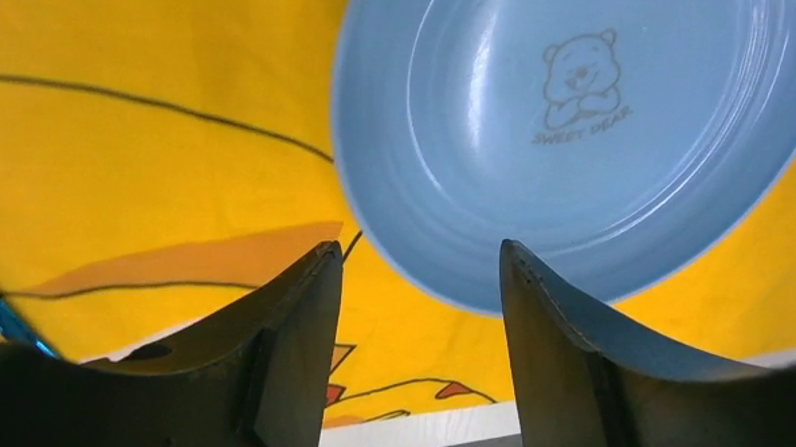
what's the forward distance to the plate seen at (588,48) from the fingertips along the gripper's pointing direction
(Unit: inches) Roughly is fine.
3
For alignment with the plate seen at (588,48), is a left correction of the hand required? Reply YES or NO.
NO.
